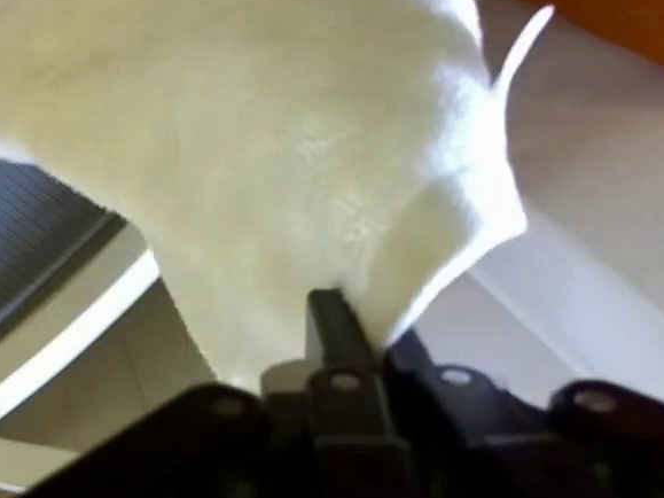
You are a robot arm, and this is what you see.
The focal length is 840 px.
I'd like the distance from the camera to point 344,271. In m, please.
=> Approx. 0.160 m
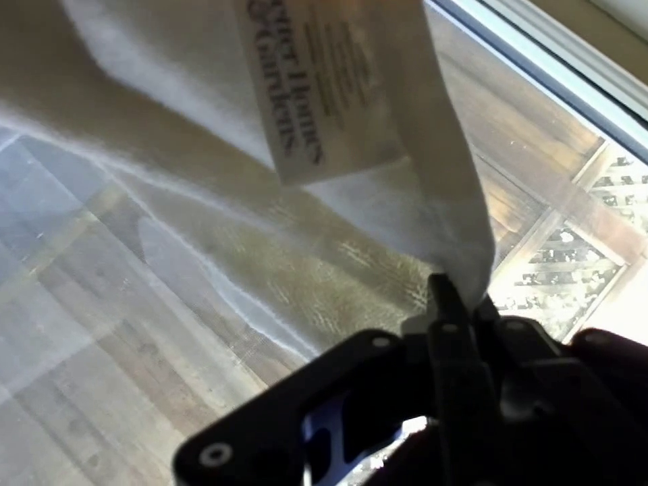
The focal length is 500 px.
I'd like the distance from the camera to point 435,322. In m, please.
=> Approx. 0.129 m
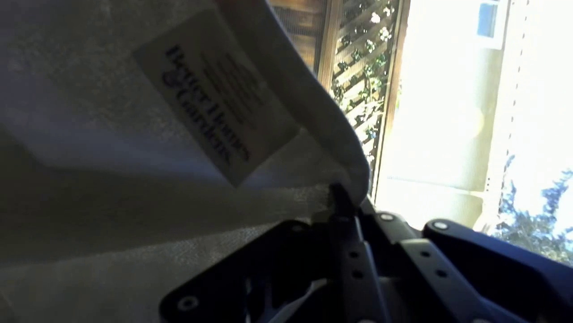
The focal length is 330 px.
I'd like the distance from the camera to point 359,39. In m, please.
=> Approx. 1.494 m
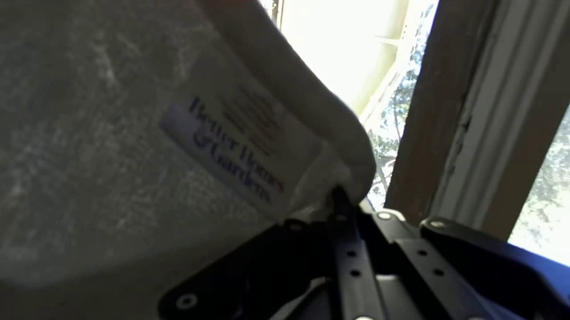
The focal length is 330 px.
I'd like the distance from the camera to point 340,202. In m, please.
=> Approx. 0.142 m
